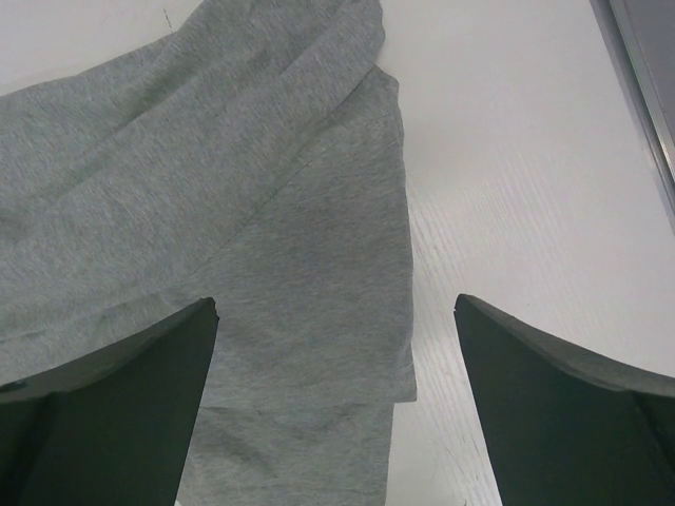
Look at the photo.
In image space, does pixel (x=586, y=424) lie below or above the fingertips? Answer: below
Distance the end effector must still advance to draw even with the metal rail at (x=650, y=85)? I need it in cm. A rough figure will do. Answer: about 21 centimetres
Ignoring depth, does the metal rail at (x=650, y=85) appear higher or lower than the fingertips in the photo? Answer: higher
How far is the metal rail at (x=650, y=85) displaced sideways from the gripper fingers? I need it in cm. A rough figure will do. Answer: right: 23 centimetres
